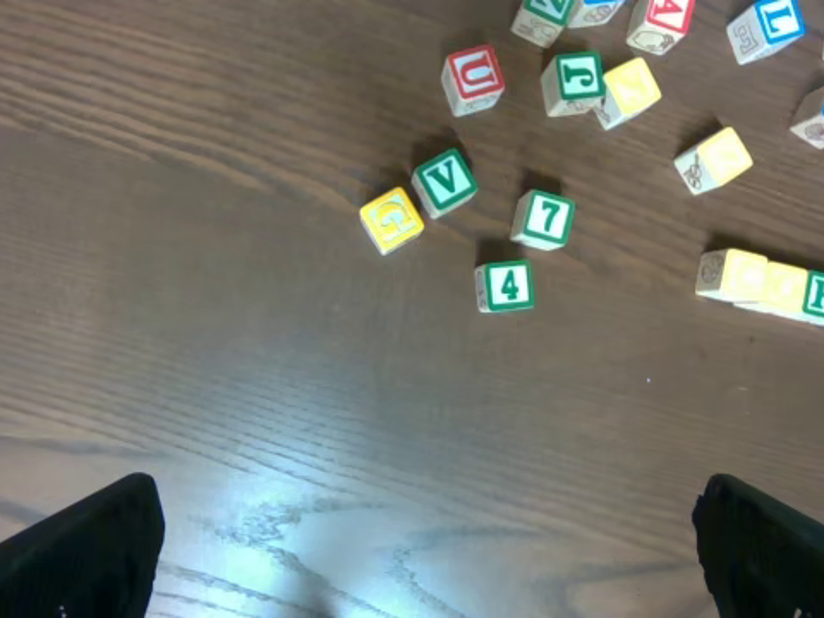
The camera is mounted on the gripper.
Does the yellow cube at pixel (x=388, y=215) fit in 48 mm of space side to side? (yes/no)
Yes
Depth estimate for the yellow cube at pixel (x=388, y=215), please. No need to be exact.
The camera is 34 cm from the yellow cube at pixel (x=388, y=215).
